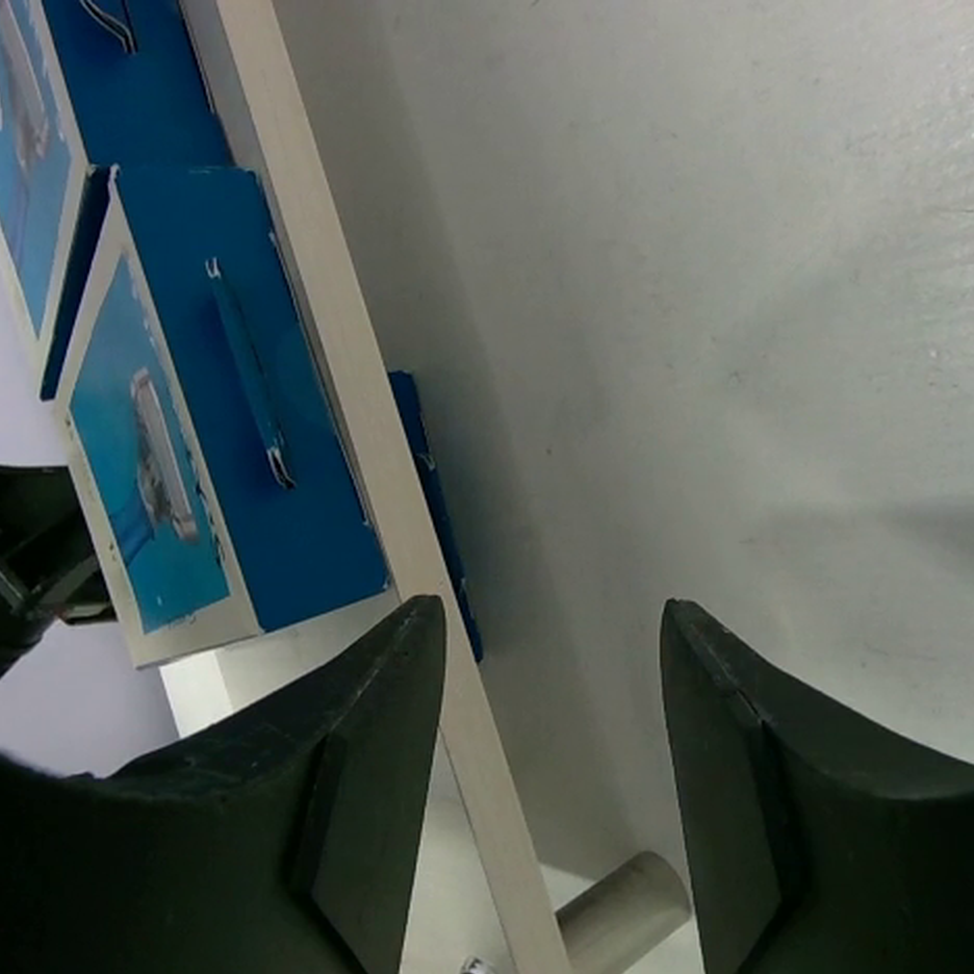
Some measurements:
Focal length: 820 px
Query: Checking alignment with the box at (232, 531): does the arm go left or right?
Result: From what I can see, left.
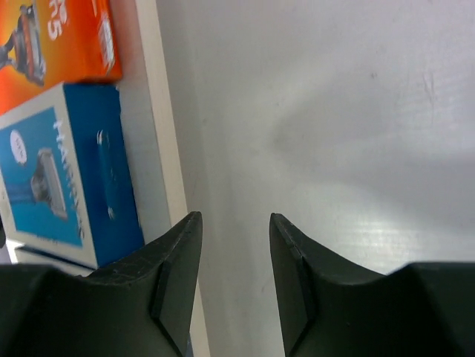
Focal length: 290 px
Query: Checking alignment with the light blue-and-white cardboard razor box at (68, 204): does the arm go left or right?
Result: From what I can see, left.
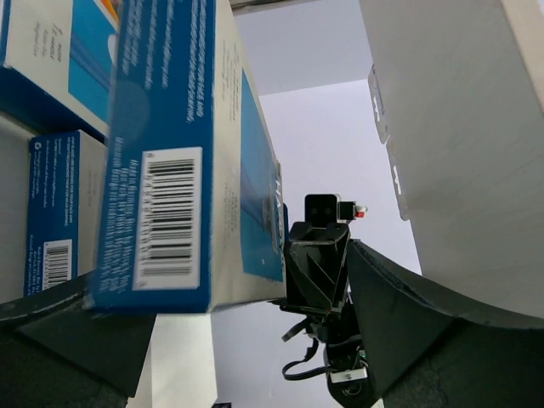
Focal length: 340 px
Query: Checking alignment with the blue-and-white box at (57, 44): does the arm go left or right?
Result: From what I can see, left.
